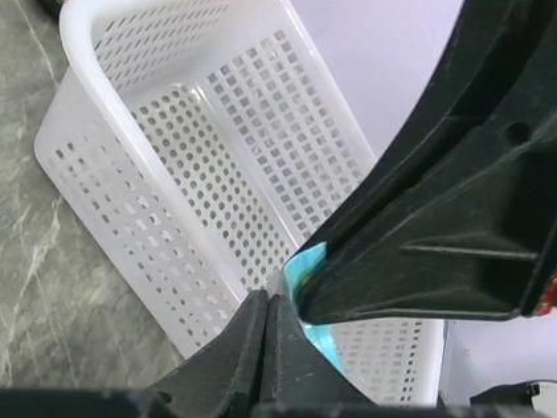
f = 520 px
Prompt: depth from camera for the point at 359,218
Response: 160 millimeters.

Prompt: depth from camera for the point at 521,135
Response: 149 millimeters.

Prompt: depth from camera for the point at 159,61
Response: 379 millimeters.

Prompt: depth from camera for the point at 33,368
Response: 264 millimeters.

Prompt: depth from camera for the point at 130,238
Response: 292 millimeters.

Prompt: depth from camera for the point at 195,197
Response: 410 millimeters.

